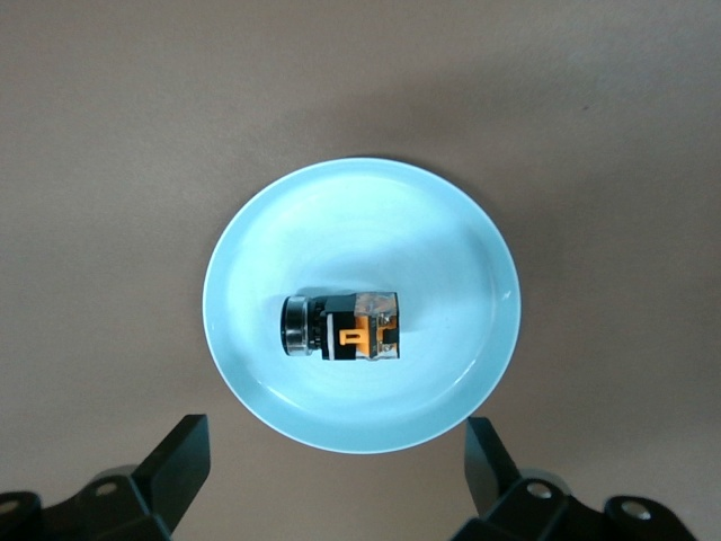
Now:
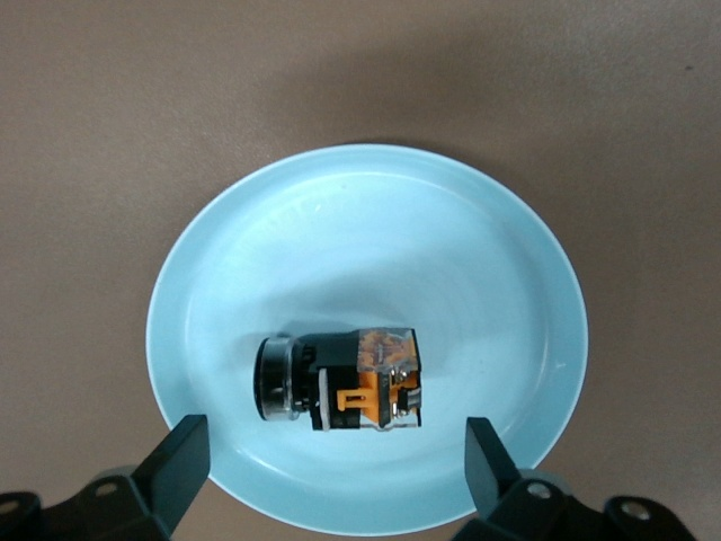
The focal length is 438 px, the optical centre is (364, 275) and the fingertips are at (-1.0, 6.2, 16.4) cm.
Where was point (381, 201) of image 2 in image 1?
[374, 198]
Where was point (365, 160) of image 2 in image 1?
[362, 169]
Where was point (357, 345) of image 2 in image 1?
[354, 300]
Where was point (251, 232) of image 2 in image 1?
[279, 220]
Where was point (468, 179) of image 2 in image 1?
[435, 185]
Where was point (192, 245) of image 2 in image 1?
[237, 229]
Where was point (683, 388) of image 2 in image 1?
[592, 342]
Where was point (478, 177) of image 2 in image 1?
[442, 183]
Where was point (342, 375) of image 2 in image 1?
[343, 318]
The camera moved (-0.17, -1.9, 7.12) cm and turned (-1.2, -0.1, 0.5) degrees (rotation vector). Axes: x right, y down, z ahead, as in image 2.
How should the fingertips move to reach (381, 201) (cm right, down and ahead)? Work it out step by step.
In image 1: (374, 198)
Lens distortion: small
With the camera's turn undone = (374, 198) rotated by (1.2, 0.1, -0.5) degrees = (374, 188)
Shift in y = 188 - 201 = -13 px
Pixels from centre = 188 - 275 = -87 px
Depth = (focal length * move down - pixels from centre * move ahead) / shift = (438 * (-1.9) - (-87) * 7.12) / (-13) = (-832.2 - (-619.44)) / (-13) = -212.76 / (-13) = 16.4 cm
Right of the camera = (x - centre x) * depth / focal length = (381 - 364) * 16.4 / 438 = 0.6 cm
Down from the camera = (y - centre y) * depth / focal length = (201 - 275) * 16.4 / 438 = -2.8 cm
Offset = (right, down, depth) - fingertips = (0.6, -2.8, 16.4) - (-1.0, 6.2, 16.4) = (1.6, -9.0, 0.0) cm
Between the fingers? no
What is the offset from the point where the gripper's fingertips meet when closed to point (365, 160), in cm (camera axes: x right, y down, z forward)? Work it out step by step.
In image 1: (362, 169)
Lens distortion: small
With the camera's turn undone = (362, 169) rotated by (1.2, 0.1, -0.5) degrees = (362, 159)
Shift in x = 362 - 365 = -3 px, too small to triangulate
Depth by eye ≈ 16.3 cm
Right of the camera = (x - centre x) * depth / focal length = (365 - 364) * 16.3 / 438 = 0.0 cm
Down from the camera = (y - centre y) * depth / focal length = (160 - 275) * 16.3 / 438 = -4.3 cm
Offset = (right, down, depth) - fingertips = (0.0, -4.3, 16.3) - (-1.0, 6.2, 16.4) = (1.0, -10.5, -0.1) cm
Between the fingers? no
